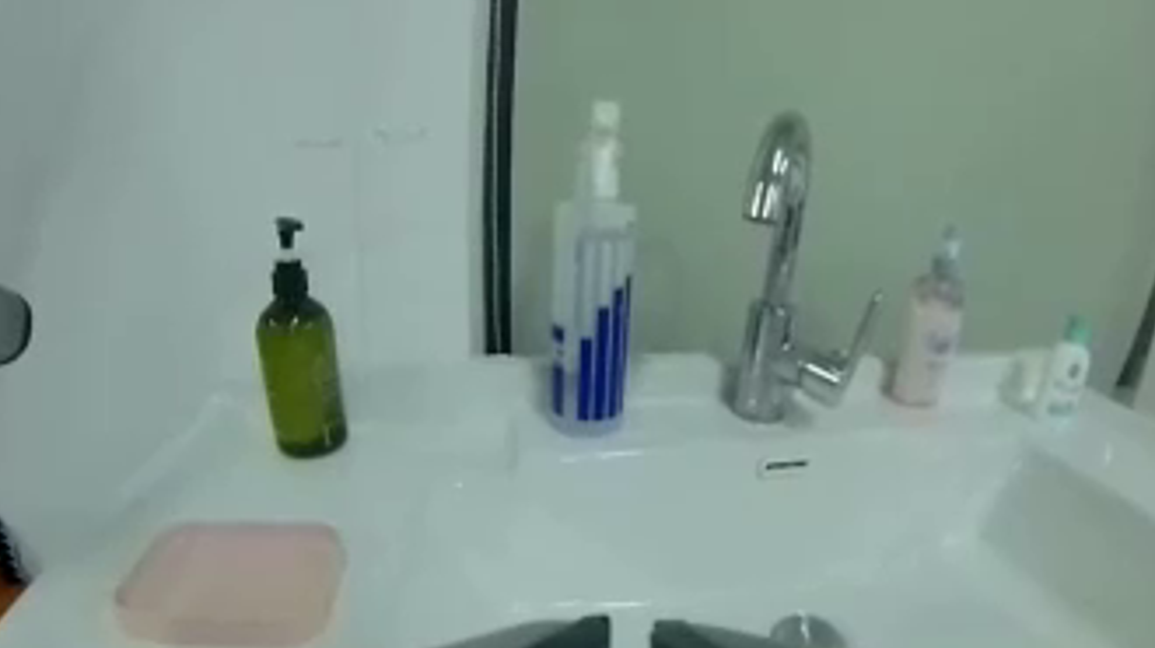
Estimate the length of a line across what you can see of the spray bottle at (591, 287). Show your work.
Physical size ≈ 24.8 cm
Endpoints: (582, 436), (603, 100)
Apparent size = √((603 - 582)² + (436 - 100)²) = 337 px
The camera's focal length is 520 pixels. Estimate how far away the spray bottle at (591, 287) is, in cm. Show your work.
Distance = focal length · physical size / apparent size = 520 · 24.8 / 337 = 38.3 cm
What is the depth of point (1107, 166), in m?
0.845
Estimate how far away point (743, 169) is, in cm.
65.4
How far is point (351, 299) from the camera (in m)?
0.428
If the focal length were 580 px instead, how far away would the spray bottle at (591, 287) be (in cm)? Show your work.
Distance = focal length · physical size / apparent size = 580 · 24.8 / 337 = 42.7 cm
